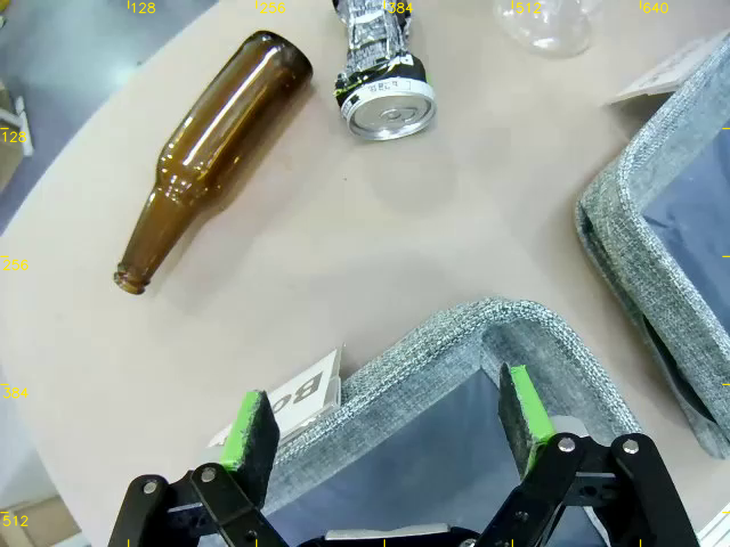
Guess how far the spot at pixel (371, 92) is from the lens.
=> Approximately 0.213 m.
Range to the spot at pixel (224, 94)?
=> 0.232 m, roughly.
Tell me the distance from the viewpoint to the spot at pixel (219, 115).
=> That's 0.233 m.
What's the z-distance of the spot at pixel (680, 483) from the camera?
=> I'd say 0.203 m.
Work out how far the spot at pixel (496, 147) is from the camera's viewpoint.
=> It's roughly 0.249 m from the lens.
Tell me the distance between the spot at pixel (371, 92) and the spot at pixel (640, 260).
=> 0.164 m or so.
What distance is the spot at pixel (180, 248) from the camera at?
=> About 0.279 m from the camera.
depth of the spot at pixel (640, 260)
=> About 0.162 m from the camera.
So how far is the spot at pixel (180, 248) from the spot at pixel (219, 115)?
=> Roughly 0.102 m in a straight line.
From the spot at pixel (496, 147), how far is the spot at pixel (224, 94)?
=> Estimated: 0.177 m.
